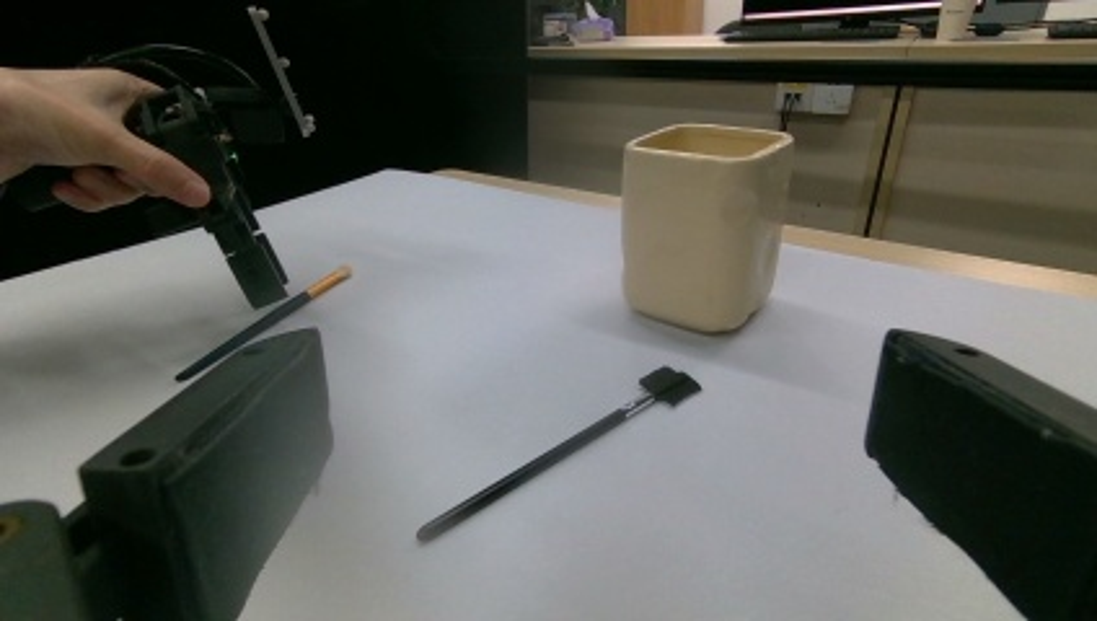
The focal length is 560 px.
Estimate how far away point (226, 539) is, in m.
0.06
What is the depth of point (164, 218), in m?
0.34
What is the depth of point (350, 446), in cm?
27.5
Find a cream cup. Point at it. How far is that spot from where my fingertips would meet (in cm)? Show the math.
Where the fingertips would meet: at (592, 341), depth ≈ 11.2 cm
Cream cup: at (705, 226), depth ≈ 31.1 cm
Ahead = object depth − fingertip depth = 31.1 − 11.2 = 19.9 cm
Right of the fingertips ≈ 7.8 cm
Down from the fingertips ≈ -5.2 cm
Distance = √(ahead² + right² + down²) = √(19.9² + 7.8² + (-5.2)²) = 22.0 cm
